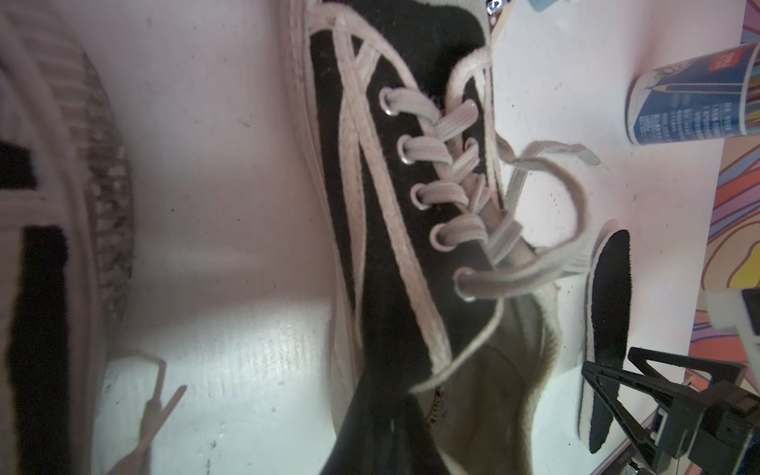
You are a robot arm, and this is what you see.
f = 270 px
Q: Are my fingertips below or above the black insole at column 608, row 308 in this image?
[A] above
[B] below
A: [B]
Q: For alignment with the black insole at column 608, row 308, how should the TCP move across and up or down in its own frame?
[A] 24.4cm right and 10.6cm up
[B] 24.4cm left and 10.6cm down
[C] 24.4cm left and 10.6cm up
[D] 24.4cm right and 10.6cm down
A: [D]
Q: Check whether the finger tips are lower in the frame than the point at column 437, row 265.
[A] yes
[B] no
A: [A]
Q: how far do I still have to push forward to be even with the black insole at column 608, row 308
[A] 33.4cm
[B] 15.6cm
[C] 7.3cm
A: [B]
